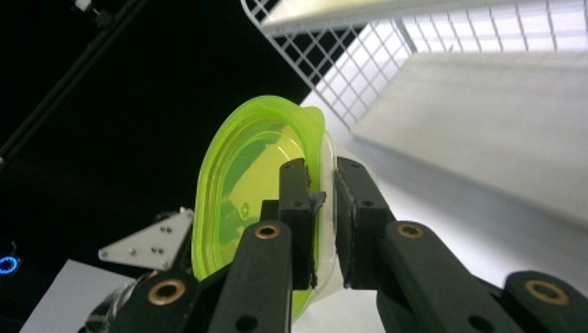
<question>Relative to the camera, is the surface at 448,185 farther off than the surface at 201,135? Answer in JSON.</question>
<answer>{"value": false}</answer>
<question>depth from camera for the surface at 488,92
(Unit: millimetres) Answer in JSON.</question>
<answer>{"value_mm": 310}</answer>
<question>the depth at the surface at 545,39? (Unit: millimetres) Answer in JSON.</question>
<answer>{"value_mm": 306}</answer>
